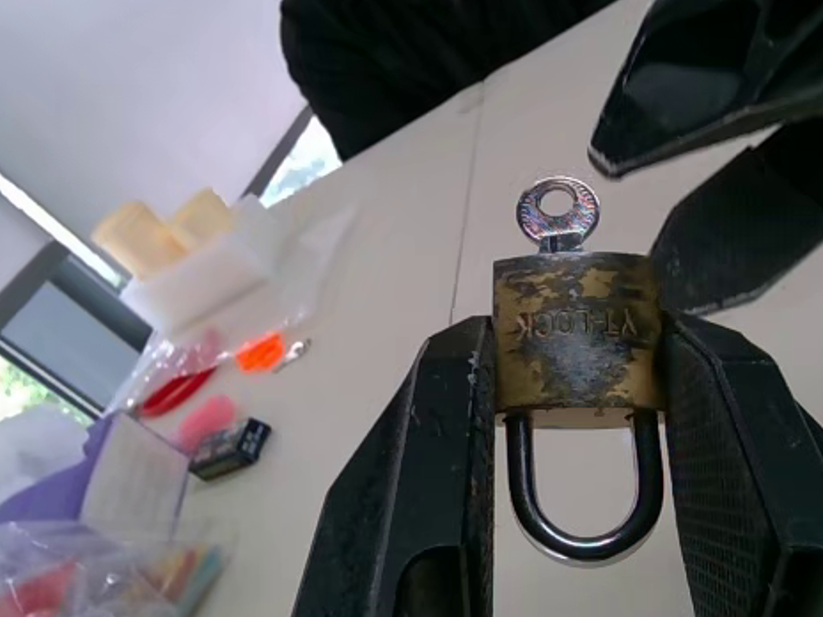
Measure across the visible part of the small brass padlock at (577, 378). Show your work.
True size ≈ 5.7 cm
Opposite edges: (575, 181), (580, 562)
Apparent size = sqrt((580 - 575)^2 + (562 - 181)^2) = 381 px
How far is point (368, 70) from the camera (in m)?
0.805
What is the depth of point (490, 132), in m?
0.607
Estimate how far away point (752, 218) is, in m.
0.128
